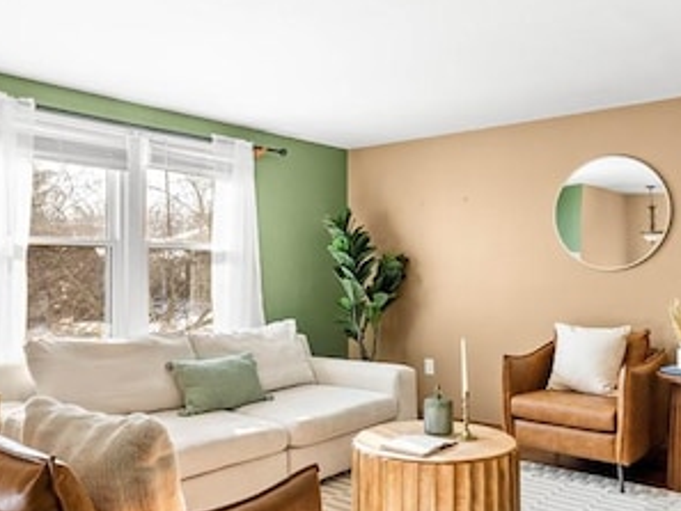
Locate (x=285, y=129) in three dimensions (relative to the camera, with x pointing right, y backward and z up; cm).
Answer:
(-39, -499, 90)

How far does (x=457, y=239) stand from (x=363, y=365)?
1.37 metres

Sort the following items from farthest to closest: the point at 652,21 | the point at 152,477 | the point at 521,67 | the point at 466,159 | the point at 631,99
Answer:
the point at 466,159 → the point at 631,99 → the point at 521,67 → the point at 652,21 → the point at 152,477

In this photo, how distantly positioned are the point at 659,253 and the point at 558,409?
1278mm

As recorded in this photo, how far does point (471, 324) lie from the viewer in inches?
199

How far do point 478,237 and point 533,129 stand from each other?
0.85m

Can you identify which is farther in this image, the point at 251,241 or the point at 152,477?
the point at 251,241

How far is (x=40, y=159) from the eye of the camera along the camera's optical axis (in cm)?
386

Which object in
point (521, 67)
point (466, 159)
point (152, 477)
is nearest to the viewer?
point (152, 477)

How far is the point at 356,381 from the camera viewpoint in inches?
168

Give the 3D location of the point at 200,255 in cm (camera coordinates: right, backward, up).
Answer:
(-94, -467, 0)

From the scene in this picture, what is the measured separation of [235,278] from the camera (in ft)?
15.4

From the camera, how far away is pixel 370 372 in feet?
13.9

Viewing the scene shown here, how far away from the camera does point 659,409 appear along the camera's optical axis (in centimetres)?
396

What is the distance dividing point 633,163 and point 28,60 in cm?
352

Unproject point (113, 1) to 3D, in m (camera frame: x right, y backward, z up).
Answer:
(-0.89, -2.74, 0.99)

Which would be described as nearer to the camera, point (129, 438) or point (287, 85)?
point (129, 438)

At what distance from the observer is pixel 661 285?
4220 mm

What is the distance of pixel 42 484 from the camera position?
1.33m

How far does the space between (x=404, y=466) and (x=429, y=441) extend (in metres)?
0.23

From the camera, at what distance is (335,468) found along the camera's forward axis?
371 cm

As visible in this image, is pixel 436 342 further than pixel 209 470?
Yes

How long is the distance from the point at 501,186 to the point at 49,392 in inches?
127
